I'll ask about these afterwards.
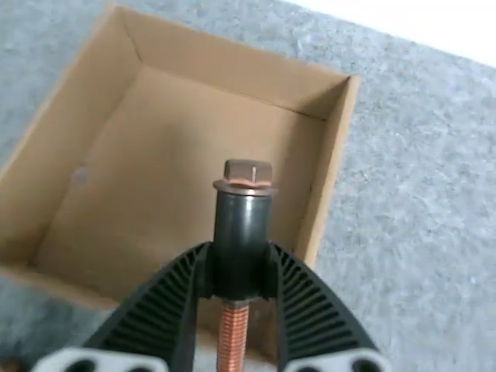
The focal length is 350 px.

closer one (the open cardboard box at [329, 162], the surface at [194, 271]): The surface at [194, 271]
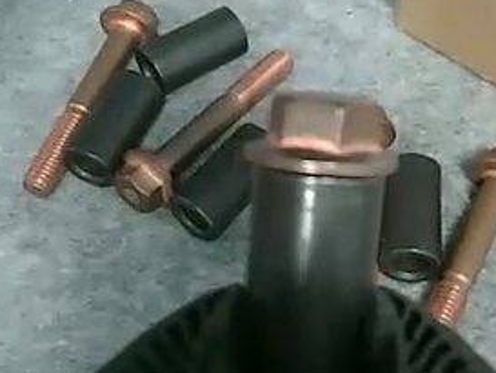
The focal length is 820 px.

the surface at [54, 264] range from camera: 242mm
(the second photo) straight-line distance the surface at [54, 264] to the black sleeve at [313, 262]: 145mm
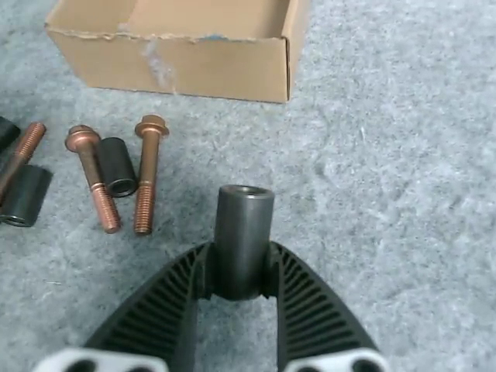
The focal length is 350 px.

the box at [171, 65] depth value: 212mm
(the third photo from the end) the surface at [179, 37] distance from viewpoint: 211mm
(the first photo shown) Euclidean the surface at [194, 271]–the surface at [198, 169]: 125mm
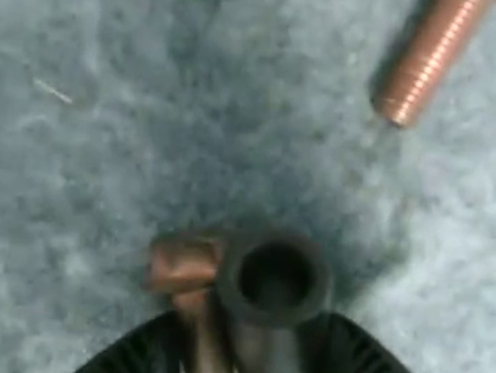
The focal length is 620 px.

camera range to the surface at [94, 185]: 123mm
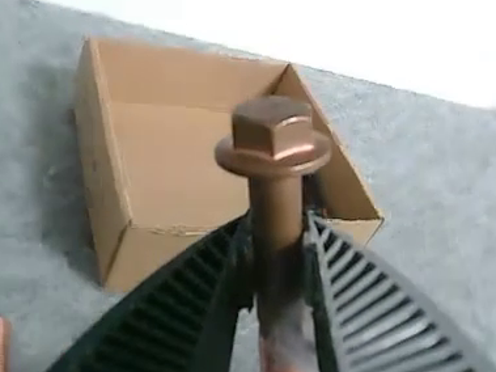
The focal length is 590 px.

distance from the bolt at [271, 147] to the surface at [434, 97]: 537mm
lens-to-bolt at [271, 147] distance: 108mm
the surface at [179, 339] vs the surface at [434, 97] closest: The surface at [179, 339]
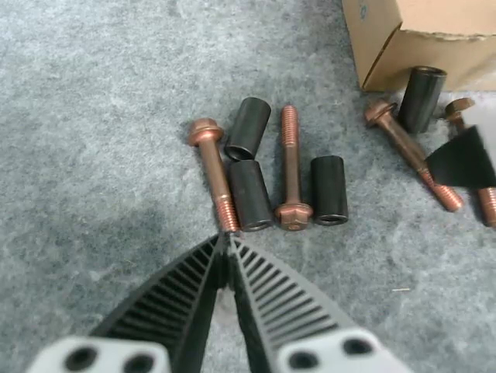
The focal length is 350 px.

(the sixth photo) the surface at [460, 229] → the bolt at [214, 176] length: 135mm
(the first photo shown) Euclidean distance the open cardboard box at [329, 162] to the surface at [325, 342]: 109mm
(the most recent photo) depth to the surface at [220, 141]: 200mm
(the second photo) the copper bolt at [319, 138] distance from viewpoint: 110mm
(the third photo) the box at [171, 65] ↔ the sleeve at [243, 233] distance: 137mm
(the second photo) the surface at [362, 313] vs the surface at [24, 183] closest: The surface at [362, 313]
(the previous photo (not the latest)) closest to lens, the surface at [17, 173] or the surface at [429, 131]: The surface at [17, 173]
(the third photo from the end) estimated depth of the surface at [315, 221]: 125mm
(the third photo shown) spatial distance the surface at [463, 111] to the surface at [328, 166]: 91mm
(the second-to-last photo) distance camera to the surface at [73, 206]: 341mm
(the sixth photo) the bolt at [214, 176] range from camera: 184mm
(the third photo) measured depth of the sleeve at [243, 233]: 118mm
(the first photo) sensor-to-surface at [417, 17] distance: 254mm
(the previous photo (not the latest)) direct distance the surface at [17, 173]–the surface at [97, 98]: 62mm
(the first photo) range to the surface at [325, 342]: 82mm
